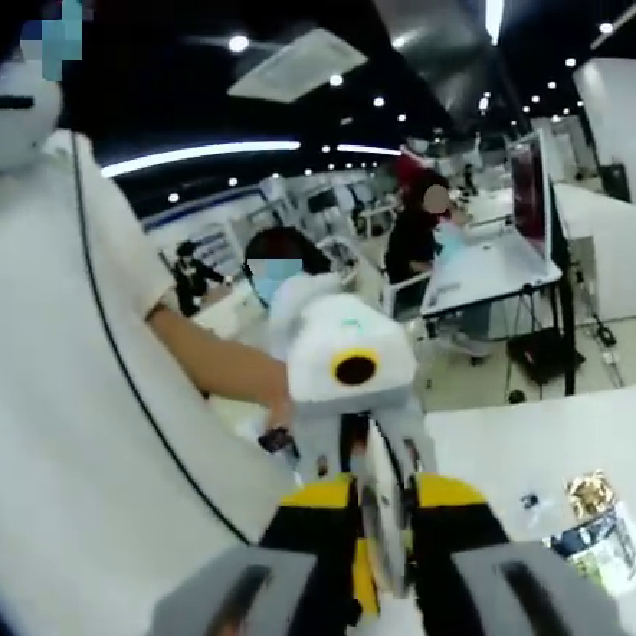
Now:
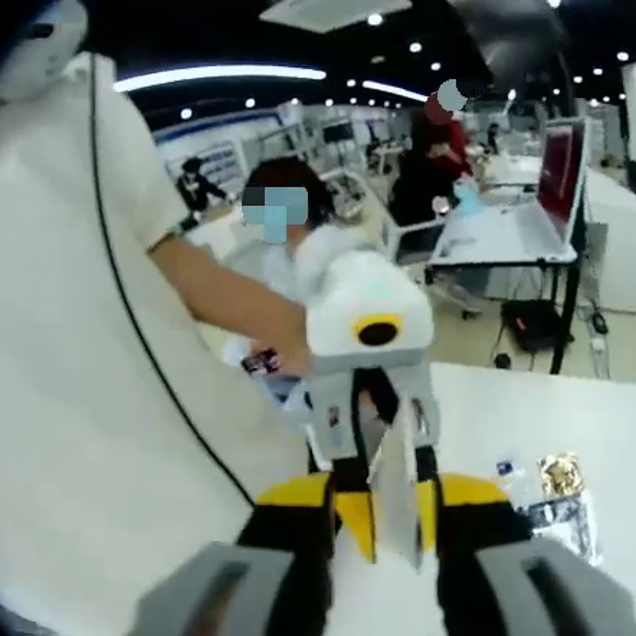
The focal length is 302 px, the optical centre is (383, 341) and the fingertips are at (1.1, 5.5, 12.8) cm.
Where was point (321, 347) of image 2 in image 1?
[302, 393]
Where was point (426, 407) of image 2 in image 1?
[420, 447]
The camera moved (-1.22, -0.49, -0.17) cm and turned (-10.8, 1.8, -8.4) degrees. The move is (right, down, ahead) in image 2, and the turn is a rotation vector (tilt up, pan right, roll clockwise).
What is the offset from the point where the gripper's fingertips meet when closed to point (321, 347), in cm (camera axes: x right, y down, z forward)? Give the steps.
Same point in image 1: (302, 393)
Lens distortion: too large to triangulate
Depth: about 18.9 cm
Right of the camera = (x - centre x) * depth / focal length = (321 - 383) * 18.9 / 302 = -3.9 cm
Down from the camera = (y - centre y) * depth / focal length = (347 - 341) * 18.9 / 302 = 0.4 cm
Offset = (right, down, depth) - fingertips = (-3.9, 0.4, 18.9) - (1.1, 5.5, 12.8) = (-5.0, -5.1, 6.1) cm
Between the fingers? no
